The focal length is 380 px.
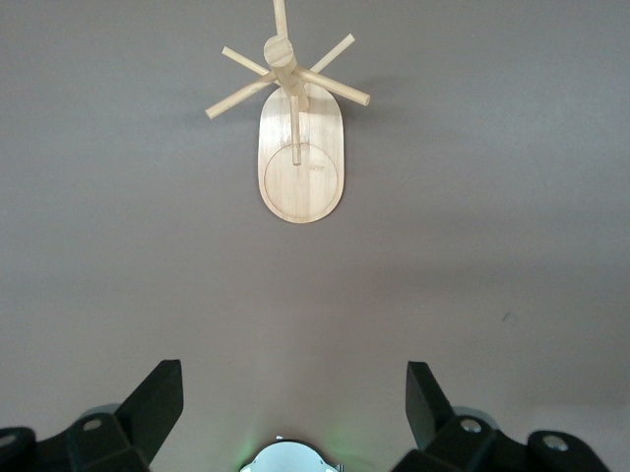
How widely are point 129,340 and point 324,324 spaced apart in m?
0.356

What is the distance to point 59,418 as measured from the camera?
2.380 feet

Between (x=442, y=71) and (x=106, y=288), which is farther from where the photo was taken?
(x=106, y=288)

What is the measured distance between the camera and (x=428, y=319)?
2.189ft

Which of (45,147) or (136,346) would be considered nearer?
(45,147)

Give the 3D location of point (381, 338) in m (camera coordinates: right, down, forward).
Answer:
(0.112, 0.175, 0.677)

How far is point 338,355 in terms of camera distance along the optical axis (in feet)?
2.249

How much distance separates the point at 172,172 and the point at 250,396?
426 millimetres

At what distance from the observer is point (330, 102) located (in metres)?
0.590

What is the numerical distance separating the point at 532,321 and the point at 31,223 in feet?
2.894

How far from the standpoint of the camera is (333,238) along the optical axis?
643mm

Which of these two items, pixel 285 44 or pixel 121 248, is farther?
pixel 121 248

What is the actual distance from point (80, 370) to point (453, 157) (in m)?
0.765

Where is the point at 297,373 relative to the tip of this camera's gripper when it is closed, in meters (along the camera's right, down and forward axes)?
(-0.027, 0.180, 0.530)

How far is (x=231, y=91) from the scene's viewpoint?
0.602m

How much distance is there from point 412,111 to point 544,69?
0.211 metres

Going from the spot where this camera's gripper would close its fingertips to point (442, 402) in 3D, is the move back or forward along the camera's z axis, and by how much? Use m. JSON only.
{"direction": "back", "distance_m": 0.045}

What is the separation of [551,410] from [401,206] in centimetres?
47.5

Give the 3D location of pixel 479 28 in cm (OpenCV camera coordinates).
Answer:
(24.6, -32.4, 57.6)

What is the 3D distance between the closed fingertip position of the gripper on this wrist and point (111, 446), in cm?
8.2

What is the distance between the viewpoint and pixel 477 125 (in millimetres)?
603

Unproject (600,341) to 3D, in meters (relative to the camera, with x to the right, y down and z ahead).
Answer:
(0.499, 0.179, 0.667)

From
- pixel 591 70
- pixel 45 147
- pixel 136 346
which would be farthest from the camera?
pixel 136 346

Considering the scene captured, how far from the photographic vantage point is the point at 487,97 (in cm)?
59.5

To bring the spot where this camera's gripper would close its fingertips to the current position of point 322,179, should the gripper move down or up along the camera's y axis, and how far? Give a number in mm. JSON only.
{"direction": "up", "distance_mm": 160}

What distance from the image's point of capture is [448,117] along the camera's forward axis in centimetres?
60.2

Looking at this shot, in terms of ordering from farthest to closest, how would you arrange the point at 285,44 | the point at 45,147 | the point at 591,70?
the point at 45,147 > the point at 591,70 > the point at 285,44
